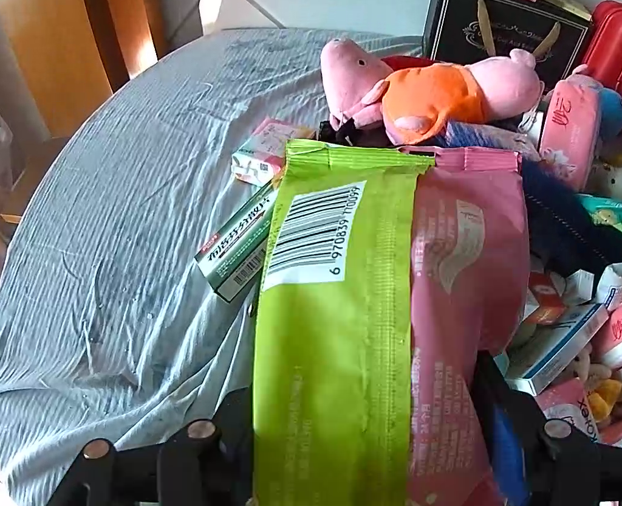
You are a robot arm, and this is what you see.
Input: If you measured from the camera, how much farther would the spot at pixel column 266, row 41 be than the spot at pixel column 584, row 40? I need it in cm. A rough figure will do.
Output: Approximately 22 cm.
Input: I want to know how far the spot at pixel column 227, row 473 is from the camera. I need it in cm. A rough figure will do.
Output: Approximately 7 cm.
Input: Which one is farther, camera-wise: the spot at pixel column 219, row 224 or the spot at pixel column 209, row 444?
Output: The spot at pixel column 219, row 224.
